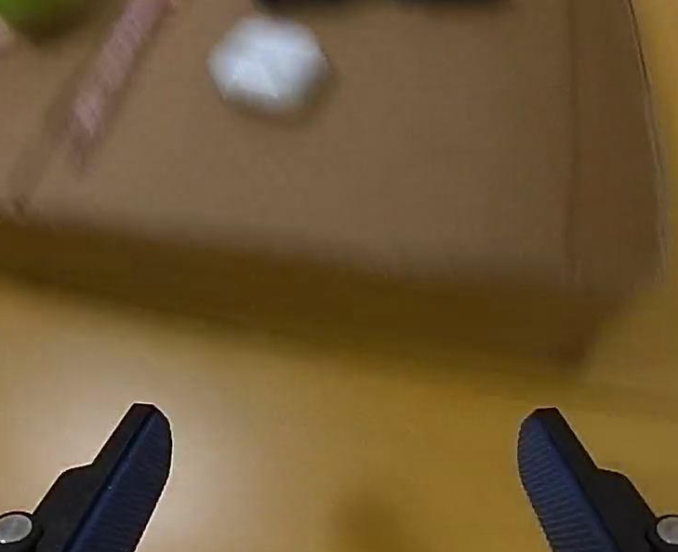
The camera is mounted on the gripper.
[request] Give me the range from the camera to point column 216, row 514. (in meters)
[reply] Looks like 0.201 m.
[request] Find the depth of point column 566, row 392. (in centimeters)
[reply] Roughly 20.9 cm from the viewpoint.
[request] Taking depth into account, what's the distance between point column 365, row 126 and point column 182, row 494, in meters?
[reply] I get 0.182 m.
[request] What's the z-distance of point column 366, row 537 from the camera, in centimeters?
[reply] Somewhere near 19.4 cm.
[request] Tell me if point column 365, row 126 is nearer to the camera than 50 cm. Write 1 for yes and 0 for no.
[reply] 1
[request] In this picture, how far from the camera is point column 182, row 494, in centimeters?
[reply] Roughly 20.4 cm from the viewpoint.
